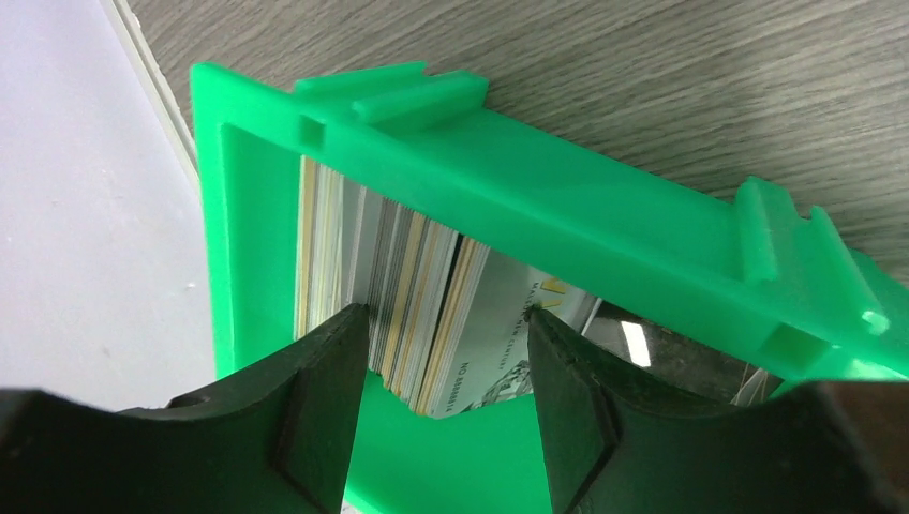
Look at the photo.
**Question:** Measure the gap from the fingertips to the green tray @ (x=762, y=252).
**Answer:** Approx. 9 cm.

